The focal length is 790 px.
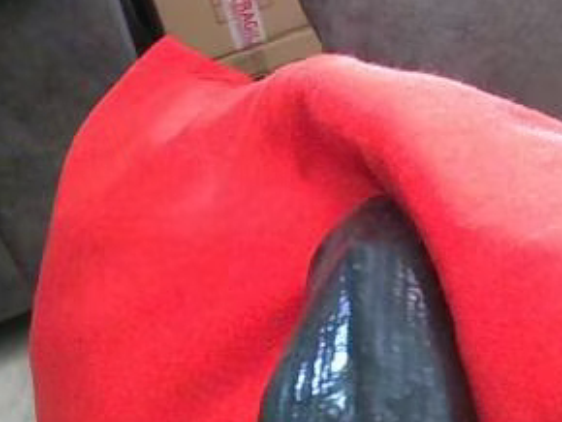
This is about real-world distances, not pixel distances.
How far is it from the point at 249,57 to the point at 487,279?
1.02m

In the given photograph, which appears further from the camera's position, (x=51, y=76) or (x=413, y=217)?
(x=51, y=76)

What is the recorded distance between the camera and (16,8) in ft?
2.67

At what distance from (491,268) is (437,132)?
22 mm

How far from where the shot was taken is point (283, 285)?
106 millimetres

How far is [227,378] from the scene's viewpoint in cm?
10.6

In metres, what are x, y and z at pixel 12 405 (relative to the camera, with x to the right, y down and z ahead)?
(-0.317, 0.232, 0.953)

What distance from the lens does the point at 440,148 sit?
7.5cm

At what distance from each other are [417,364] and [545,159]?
0.03 meters

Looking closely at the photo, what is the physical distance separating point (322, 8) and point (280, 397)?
1.002 ft

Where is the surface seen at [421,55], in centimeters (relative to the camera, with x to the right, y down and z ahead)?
(5.3, -5.8, 29.4)

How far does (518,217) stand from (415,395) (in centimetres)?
1.8

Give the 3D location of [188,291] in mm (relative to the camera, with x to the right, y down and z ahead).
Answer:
(-14, 12, 121)

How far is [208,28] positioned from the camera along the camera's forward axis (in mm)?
1031

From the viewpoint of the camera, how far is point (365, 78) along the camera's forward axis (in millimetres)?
100

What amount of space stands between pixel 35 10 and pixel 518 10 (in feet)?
2.11

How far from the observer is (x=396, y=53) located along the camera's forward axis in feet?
0.99

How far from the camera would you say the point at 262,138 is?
0.413 feet

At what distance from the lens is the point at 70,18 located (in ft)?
2.73
